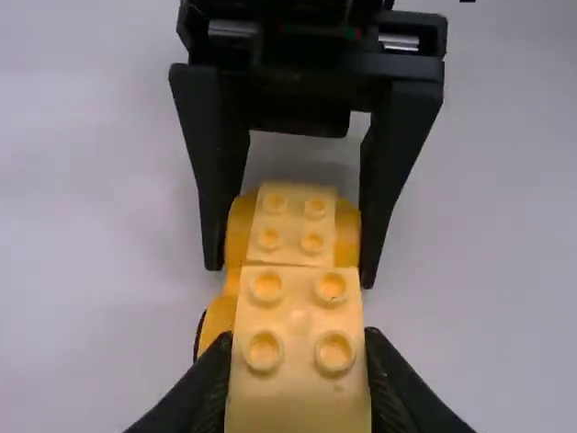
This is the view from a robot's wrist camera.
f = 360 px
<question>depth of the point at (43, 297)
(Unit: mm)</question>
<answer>160 mm.</answer>
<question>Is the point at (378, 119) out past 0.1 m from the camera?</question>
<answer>Yes.</answer>
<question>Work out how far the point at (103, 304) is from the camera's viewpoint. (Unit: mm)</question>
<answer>159 mm.</answer>
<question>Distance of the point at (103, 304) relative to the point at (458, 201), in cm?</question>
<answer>18.6 cm.</answer>
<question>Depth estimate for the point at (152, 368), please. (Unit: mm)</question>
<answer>145 mm.</answer>
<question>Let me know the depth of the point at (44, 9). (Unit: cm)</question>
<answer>29.7 cm.</answer>
